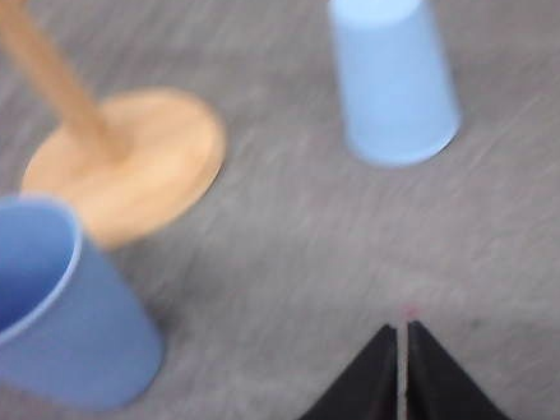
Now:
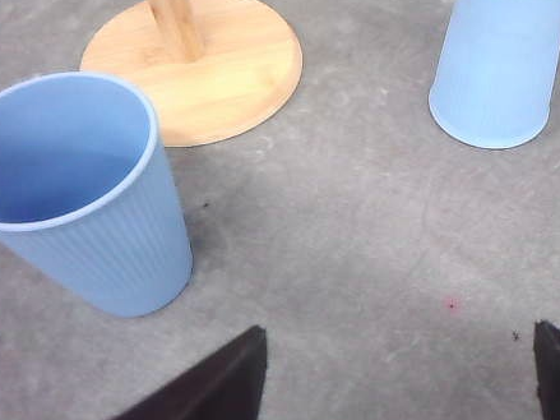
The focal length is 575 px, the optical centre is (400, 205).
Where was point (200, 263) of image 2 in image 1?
[171, 340]
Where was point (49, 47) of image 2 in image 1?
out of view
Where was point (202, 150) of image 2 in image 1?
[149, 237]
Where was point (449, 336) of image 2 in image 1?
hidden
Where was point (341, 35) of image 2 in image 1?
[255, 100]
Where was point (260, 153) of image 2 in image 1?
[204, 226]
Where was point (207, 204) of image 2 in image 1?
[165, 286]
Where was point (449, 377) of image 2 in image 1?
hidden
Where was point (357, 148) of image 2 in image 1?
[293, 197]
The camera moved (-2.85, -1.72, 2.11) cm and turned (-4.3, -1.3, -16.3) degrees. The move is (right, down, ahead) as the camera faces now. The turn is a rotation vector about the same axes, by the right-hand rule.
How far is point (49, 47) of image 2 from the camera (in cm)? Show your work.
Match in image 1: out of view, so can't triangulate
Depth ≈ 41.9 cm
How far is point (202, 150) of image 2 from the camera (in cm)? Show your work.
Match in image 1: (149, 237)
Lens distortion: small
Corrected for the turn = (149, 237) rotated by (4.3, 1.3, 16.3) degrees = (171, 125)
Shift in x = 171 - 202 = -31 px
Pixels from centre = 171 - 400 = -229 px
Depth = (focal length × move right - pixels from centre × move ahead) / shift = (575 × (-2.85) - (-229) × 2.11) / (-31) = (-1638.75 - (-483.19)) / (-31) = -1155.56 / (-31) = 37.3 cm
